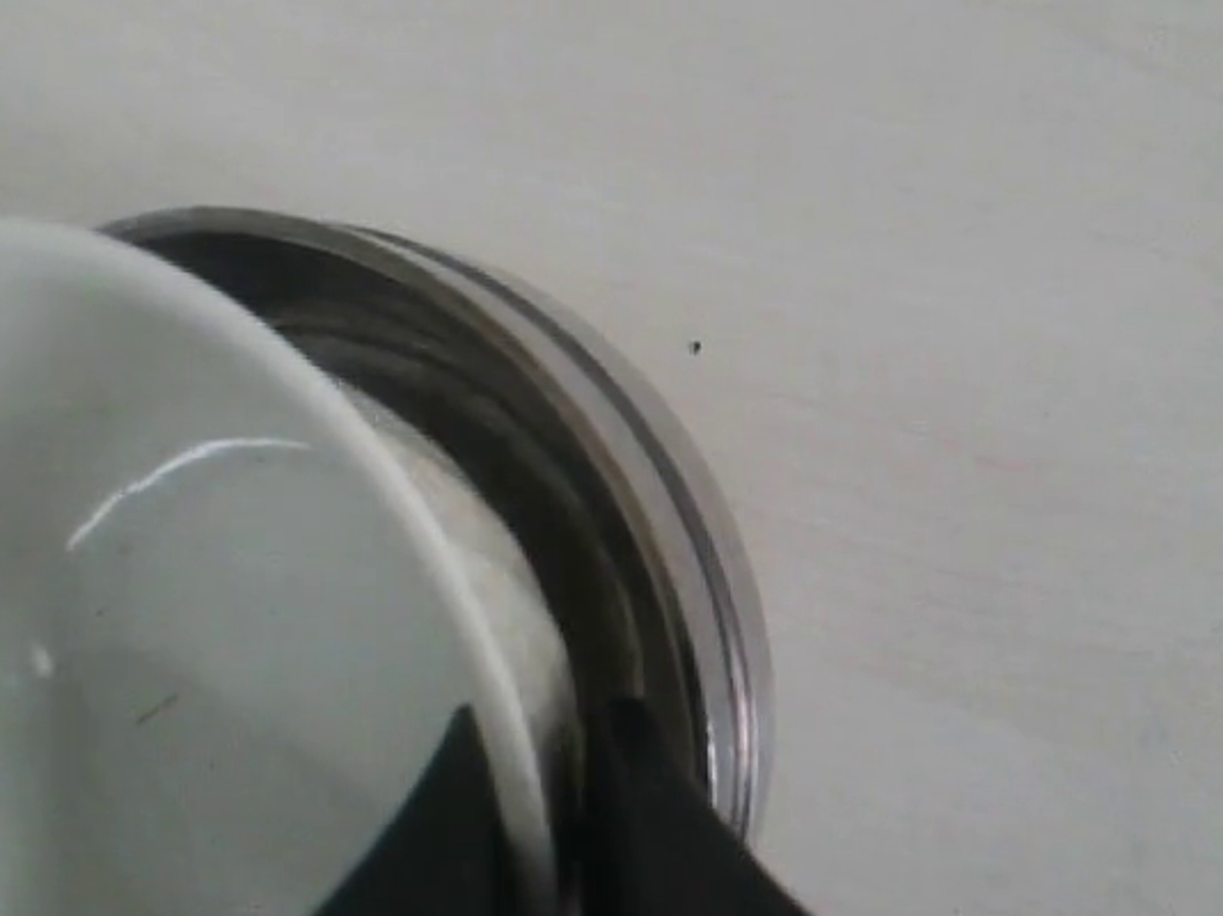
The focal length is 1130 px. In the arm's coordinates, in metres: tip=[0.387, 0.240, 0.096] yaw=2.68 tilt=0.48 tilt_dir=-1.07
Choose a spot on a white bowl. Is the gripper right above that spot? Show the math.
White bowl: at (159, 635)
Spot straight below the gripper: (748, 617)
Gap right in the picture ≈ -0.069 m
Gap up in the picture ≈ 0.005 m
Picture right, in the arm's axes = (cos(yaw), sin(yaw)) = (cos(2.68), sin(2.68)) = (-0.895, 0.445)
Picture up, in the arm's axes = (-sin(yaw), cos(yaw)) = (-0.445, -0.895)
Move = gap right × picture right + gap up × picture up = -0.069 × (-0.895, 0.445) + 0.005 × (-0.445, -0.895) = (0.060, -0.035) m
New position = tip + move = (0.387, 0.240) + (0.060, -0.035) = (0.447, 0.205) m
Length of the move = √(0.060² + (-0.035)²) = 0.069 m
Lined up (within 0.02 m)? 0.069 ≥ 0.02, so no
